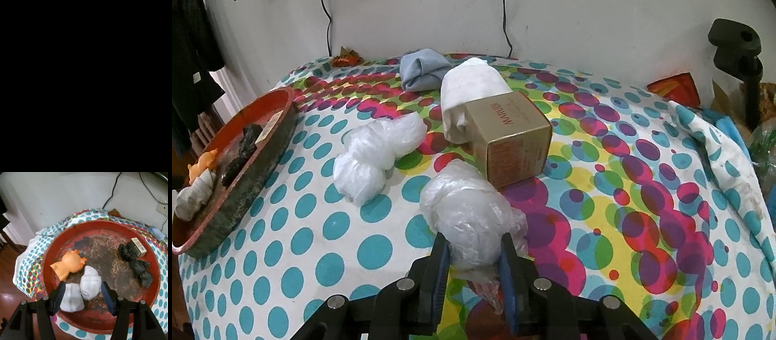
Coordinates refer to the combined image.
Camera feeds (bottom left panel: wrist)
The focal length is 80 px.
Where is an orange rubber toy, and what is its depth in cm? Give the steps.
Position in the image: (70, 264)
Edge pixels: (55, 273), (79, 256)
Span in the image = √((79 - 55)² + (273 - 256)²) = 29 px
True span ≈ 6.7 cm
Depth = focal length · true span / span in the image = 80 · 6.7 / 29 = 18.5 cm
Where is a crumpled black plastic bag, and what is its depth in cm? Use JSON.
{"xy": [136, 265], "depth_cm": 17.0}
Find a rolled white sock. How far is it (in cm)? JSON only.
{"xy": [90, 282], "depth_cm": 14.9}
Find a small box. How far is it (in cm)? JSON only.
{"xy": [138, 247], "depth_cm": 19.4}
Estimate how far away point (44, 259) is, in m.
0.188
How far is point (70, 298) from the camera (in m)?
0.128
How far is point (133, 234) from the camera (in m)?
0.224
